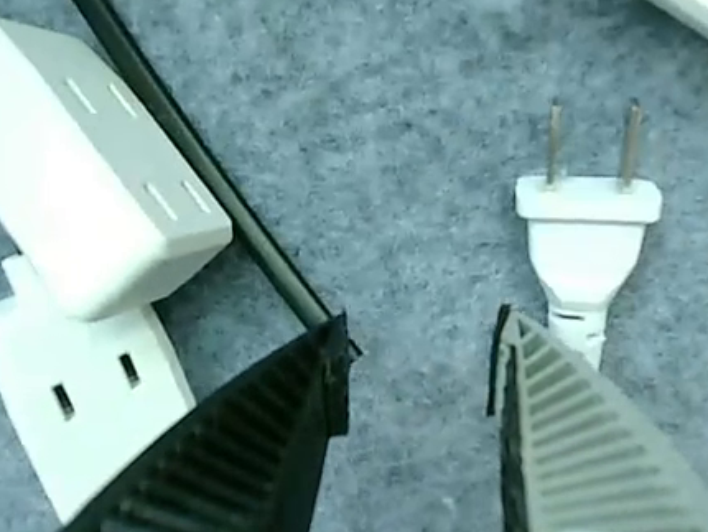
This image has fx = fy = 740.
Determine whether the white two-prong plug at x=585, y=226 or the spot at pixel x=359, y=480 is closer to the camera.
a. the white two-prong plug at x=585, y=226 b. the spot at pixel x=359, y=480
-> a
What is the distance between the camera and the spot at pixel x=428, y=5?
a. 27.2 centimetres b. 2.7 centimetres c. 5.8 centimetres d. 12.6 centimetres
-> d
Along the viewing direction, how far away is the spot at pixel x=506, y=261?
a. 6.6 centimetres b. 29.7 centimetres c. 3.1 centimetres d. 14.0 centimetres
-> d
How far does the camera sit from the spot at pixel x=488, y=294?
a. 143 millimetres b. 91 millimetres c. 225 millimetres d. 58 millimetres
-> a
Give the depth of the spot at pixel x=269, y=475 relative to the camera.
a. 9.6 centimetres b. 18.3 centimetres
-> a
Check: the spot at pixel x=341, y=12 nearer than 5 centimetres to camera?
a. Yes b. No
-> b
